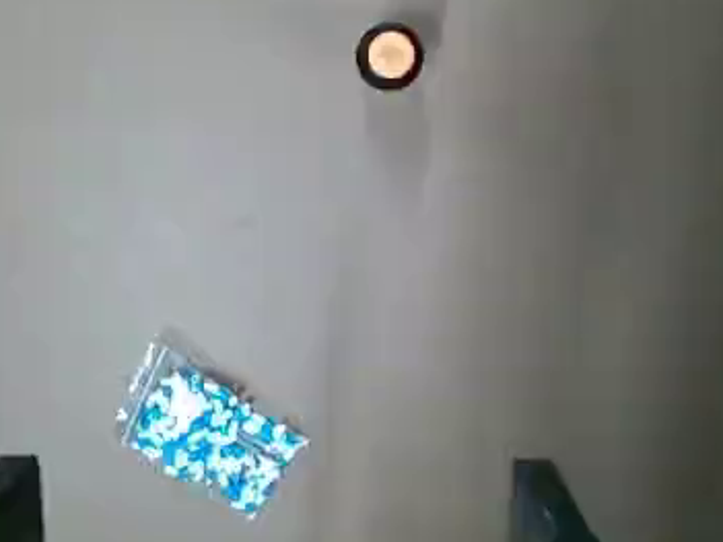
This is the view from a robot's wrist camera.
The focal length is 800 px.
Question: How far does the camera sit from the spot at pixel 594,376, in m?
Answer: It's roughly 0.641 m from the lens.

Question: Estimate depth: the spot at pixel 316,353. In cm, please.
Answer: That's 63.6 cm.

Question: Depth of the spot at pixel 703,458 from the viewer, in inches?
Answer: About 25.8 in from the camera.

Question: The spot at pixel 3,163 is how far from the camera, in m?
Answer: Roughly 0.603 m.

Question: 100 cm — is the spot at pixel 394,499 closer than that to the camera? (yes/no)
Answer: yes

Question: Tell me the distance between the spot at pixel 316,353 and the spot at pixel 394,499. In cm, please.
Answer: They're about 13.8 cm apart.

